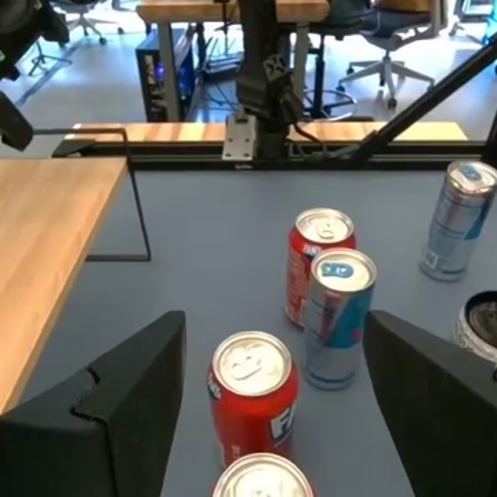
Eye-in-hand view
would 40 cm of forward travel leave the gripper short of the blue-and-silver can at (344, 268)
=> No
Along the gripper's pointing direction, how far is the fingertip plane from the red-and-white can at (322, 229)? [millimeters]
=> 313 mm ahead.
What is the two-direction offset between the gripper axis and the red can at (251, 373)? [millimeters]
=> To line the gripper up with the red can at (251, 373) in its own frame, it should move 2 mm right and 128 mm down.
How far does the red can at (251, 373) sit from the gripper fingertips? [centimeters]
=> roughly 20.9 cm
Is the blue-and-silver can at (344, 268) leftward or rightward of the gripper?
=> Right, that's it.
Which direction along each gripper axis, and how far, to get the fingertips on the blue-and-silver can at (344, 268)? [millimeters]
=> Move 80 mm right, 83 mm down and 244 mm forward.
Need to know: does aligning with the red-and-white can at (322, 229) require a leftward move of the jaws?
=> No
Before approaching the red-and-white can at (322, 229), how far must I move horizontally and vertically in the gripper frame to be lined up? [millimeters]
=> The alignment correction needed for the red-and-white can at (322, 229) in the end effector's frame is 73 mm right and 71 mm down.
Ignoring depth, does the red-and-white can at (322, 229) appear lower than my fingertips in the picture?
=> No.
